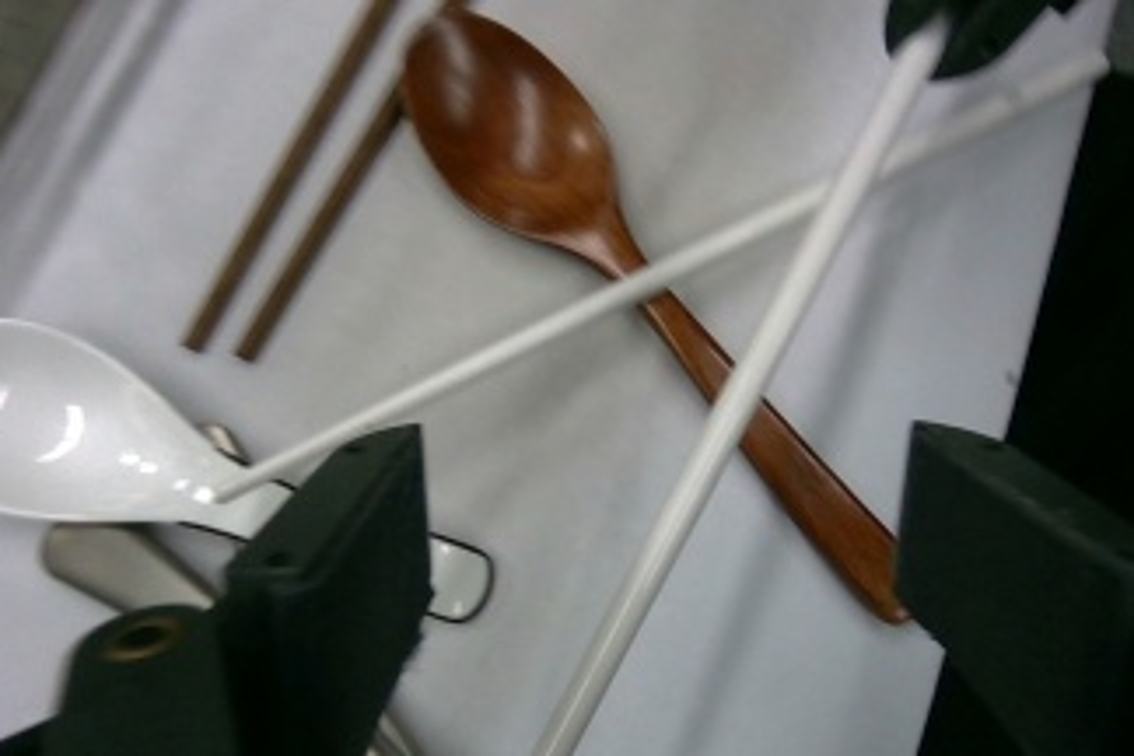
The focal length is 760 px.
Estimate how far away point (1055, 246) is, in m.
0.196
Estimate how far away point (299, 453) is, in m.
0.171
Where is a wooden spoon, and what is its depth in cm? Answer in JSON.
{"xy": [509, 131], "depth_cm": 18.2}
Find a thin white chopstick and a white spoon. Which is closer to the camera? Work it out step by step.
Thin white chopstick: at (985, 117), depth ≈ 20.2 cm
White spoon: at (26, 428), depth ≈ 16.9 cm
Depths: 16.9 < 20.2
Closer to the camera: white spoon
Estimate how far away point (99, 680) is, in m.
0.057
